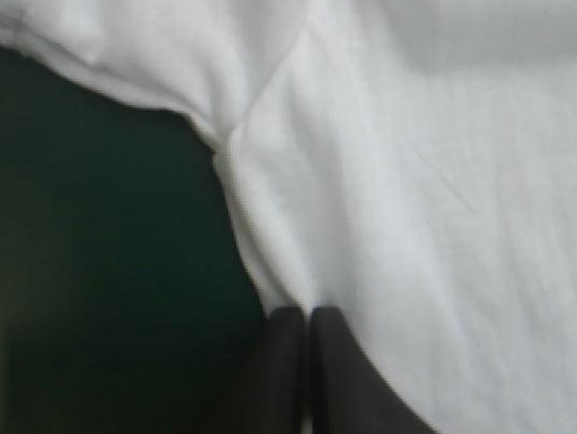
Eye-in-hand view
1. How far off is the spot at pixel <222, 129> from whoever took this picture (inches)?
4.3 inches
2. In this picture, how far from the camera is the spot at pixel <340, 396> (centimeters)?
8.2 centimeters
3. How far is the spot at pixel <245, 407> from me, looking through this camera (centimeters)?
7.9 centimeters
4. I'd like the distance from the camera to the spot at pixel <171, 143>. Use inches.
4.4 inches
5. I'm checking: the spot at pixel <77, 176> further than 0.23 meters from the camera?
no
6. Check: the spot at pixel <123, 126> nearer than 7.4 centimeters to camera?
no
